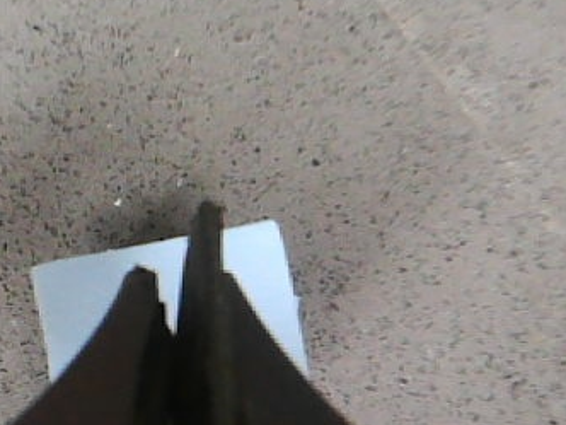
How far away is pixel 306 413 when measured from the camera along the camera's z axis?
0.080m

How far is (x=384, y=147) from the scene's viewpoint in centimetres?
33.2

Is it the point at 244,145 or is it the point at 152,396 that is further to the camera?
the point at 244,145

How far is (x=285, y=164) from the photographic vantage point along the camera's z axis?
32.3cm

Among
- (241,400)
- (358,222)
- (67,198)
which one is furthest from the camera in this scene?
(358,222)

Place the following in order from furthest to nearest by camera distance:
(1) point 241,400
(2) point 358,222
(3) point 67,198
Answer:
(2) point 358,222 → (3) point 67,198 → (1) point 241,400

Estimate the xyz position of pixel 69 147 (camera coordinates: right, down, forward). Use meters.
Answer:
(-0.080, -0.024, 0.306)

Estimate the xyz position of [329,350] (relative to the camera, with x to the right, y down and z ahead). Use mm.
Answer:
(17, 50, 317)

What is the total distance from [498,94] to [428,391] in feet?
0.392

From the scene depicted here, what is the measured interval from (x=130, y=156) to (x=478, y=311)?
0.144 meters

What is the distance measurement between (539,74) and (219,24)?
0.132 metres

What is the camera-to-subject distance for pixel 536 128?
0.347 m

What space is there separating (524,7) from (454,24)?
3.1 centimetres

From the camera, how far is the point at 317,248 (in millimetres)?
321

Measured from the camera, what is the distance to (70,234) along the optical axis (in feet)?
0.991

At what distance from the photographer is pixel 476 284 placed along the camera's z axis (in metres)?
0.332

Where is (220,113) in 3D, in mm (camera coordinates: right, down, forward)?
(-24, -38, 320)

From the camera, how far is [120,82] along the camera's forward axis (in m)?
0.314

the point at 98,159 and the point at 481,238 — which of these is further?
the point at 481,238

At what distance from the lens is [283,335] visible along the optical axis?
0.195 metres

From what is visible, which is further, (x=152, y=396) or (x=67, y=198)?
(x=67, y=198)

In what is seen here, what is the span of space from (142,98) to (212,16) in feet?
0.144

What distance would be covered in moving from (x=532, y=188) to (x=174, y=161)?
14.1 cm
